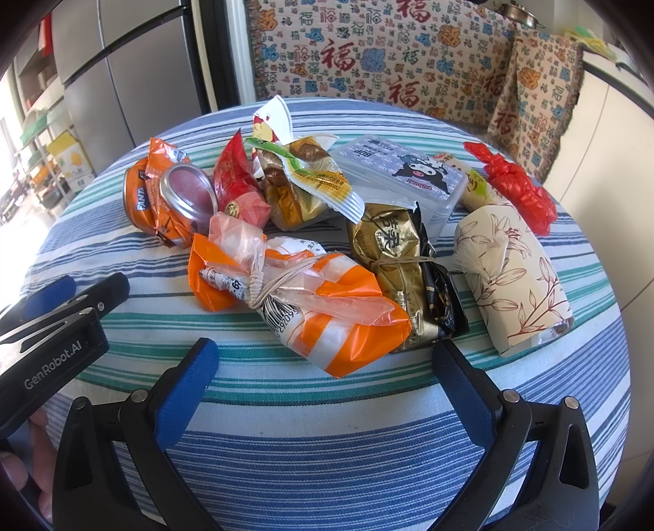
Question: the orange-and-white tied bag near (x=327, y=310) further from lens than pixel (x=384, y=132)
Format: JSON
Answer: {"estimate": false}

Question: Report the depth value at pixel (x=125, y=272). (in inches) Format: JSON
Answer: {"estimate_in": 5.5}

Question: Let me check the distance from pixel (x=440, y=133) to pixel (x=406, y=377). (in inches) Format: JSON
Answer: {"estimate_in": 11.5}

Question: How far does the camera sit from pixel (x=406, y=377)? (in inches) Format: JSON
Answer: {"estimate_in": 4.1}

